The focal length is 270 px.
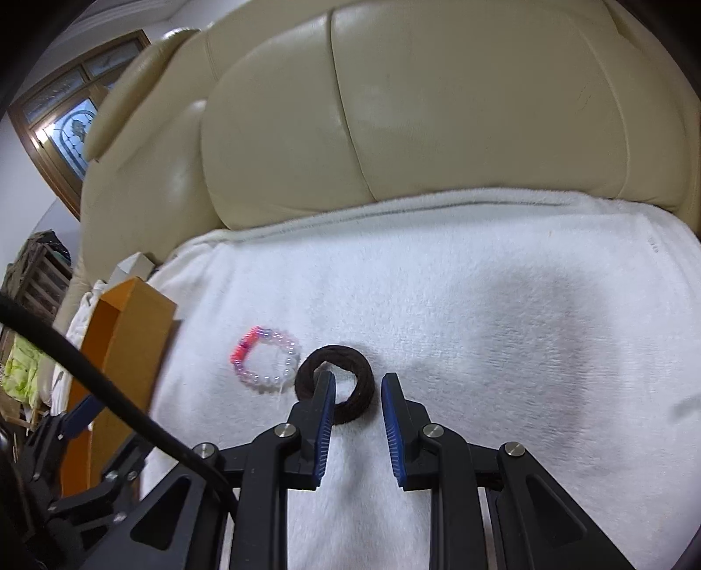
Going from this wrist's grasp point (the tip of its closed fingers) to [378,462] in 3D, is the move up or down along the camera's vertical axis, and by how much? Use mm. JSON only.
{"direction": "down", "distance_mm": 40}

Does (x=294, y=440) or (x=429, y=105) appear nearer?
(x=294, y=440)

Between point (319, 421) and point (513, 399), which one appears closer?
point (319, 421)

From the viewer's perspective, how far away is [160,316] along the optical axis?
227 millimetres

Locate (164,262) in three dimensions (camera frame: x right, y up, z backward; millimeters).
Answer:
(-339, 83, -385)

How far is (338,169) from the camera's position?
0.726 feet

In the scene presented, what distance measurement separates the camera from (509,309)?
0.142 metres

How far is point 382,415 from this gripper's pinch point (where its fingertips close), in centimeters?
2.3

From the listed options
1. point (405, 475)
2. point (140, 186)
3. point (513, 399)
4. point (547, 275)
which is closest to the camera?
point (405, 475)

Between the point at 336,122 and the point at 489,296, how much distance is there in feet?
0.629

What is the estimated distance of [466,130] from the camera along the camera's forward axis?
17.2 centimetres

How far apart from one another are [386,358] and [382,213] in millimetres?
142

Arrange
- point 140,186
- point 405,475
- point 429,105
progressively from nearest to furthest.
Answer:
point 405,475 < point 429,105 < point 140,186

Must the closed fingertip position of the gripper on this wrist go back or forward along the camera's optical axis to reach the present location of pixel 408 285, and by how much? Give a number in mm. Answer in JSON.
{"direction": "forward", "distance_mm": 47}

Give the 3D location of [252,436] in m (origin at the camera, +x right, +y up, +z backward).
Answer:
(-0.065, -0.080, -0.147)

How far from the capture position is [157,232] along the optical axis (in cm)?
35.6

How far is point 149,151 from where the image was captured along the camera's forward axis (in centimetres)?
33.0

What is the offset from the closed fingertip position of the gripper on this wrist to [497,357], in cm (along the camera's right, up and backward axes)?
(7.6, 1.0, -0.1)

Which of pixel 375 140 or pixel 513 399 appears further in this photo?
pixel 375 140

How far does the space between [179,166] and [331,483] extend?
0.457 m

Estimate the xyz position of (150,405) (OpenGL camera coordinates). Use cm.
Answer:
(-20.3, -9.5, -19.8)

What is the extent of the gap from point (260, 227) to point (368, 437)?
0.261 m

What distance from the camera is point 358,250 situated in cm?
21.4

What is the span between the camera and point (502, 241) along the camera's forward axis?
0.564 ft

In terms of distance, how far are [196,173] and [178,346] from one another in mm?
268

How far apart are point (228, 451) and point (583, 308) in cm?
19.6

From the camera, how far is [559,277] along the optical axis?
0.140 m
